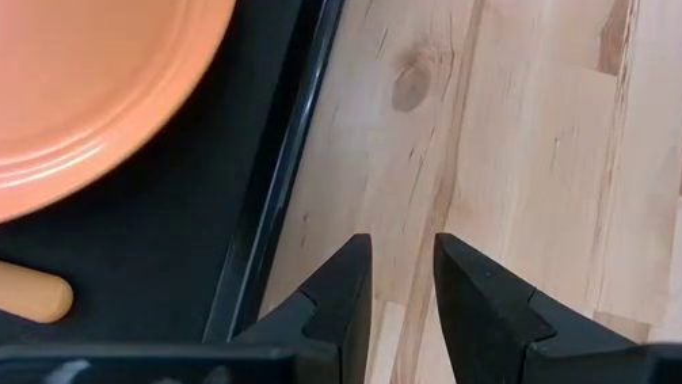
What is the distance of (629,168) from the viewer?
0.734 ft

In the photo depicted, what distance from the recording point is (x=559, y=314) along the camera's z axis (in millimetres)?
65

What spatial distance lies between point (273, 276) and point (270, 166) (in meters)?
0.051

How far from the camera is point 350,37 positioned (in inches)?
8.88

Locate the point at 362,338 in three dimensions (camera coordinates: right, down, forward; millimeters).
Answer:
(4, 27, 81)

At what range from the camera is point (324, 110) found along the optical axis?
0.720 ft

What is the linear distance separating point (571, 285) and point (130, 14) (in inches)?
10.05

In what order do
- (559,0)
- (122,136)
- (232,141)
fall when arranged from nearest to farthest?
1. (122,136)
2. (232,141)
3. (559,0)

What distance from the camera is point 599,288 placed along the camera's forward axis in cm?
21.4

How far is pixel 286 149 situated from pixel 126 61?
0.089m

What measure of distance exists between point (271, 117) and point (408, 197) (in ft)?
0.253

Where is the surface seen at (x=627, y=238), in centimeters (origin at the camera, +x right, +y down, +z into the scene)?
(14.9, 2.4, 21.9)

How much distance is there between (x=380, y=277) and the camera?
21.0 cm

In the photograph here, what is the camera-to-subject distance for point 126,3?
21.6 cm

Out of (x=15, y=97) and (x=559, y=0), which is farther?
(x=559, y=0)

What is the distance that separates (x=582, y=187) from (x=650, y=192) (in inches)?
1.53

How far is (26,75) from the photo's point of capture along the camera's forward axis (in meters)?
0.209

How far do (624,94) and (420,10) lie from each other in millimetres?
121

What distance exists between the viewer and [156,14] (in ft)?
0.710

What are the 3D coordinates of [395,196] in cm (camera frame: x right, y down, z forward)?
(2.7, 0.2, 21.6)

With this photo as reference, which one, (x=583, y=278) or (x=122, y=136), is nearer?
(x=122, y=136)

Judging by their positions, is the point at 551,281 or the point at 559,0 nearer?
the point at 551,281

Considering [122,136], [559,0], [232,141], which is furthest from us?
[559,0]
